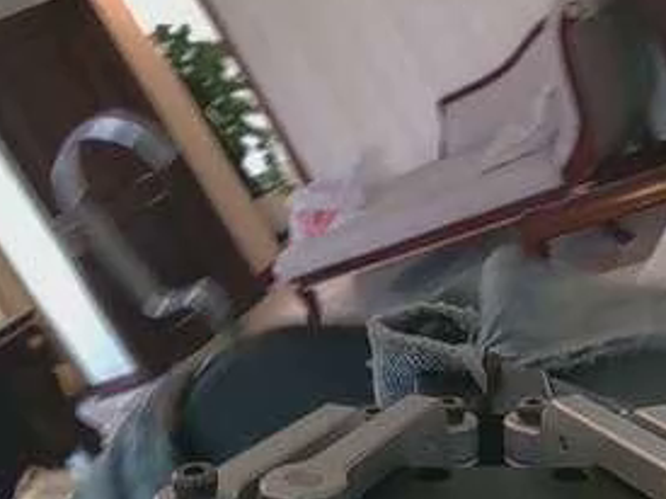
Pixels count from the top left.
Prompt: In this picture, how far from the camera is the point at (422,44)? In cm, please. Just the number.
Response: 416.0

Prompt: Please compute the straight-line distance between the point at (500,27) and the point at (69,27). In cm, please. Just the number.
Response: 245.8

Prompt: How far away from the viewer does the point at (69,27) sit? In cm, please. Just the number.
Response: 515.0

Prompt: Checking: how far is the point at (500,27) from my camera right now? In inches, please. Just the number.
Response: 154.2

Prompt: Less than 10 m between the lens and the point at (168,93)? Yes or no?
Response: yes

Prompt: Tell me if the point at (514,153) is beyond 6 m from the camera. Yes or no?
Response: no

